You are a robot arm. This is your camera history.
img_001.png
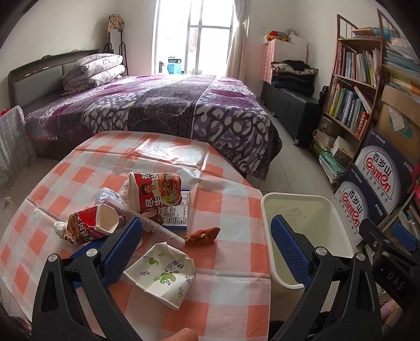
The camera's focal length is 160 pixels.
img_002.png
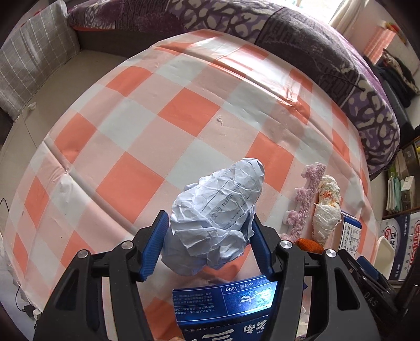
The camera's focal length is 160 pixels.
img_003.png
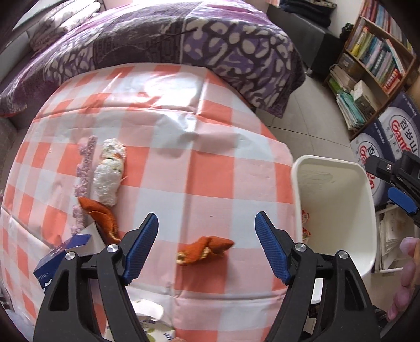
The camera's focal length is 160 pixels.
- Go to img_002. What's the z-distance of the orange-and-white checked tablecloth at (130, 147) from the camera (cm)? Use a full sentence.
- The z-distance from the camera to the orange-and-white checked tablecloth at (130, 147) is 16.4 centimetres.
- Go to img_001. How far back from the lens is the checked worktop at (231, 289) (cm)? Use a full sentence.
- From where the picture was taken, the checked worktop at (231, 289) is about 19.2 centimetres away.
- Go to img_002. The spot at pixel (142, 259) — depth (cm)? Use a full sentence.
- The photo places the spot at pixel (142, 259) at a depth of 6.6 centimetres.
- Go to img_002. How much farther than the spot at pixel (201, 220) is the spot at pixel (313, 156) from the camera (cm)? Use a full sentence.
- The range offset of the spot at pixel (313, 156) beyond the spot at pixel (201, 220) is 10.4 centimetres.
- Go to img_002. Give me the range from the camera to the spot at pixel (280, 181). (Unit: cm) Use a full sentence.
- The distance from the camera to the spot at pixel (280, 181) is 17.6 centimetres.
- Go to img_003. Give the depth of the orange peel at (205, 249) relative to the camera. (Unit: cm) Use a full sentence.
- The orange peel at (205, 249) is at a depth of 14.9 centimetres.
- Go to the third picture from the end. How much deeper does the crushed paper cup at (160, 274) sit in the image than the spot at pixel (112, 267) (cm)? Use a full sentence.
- The depth gap between the spot at pixel (112, 267) and the farther crushed paper cup at (160, 274) is 12.0 centimetres.
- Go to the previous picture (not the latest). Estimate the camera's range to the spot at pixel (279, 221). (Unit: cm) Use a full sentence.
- Looking through the camera, the spot at pixel (279, 221) is about 16.2 centimetres away.
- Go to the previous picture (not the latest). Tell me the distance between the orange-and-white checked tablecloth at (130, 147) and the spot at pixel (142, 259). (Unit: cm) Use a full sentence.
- Taking depth into account, the orange-and-white checked tablecloth at (130, 147) and the spot at pixel (142, 259) are 13.2 centimetres apart.
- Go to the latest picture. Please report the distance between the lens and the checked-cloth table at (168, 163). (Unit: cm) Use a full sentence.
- Along the camera's viewing axis, the checked-cloth table at (168, 163) is 19.8 centimetres out.
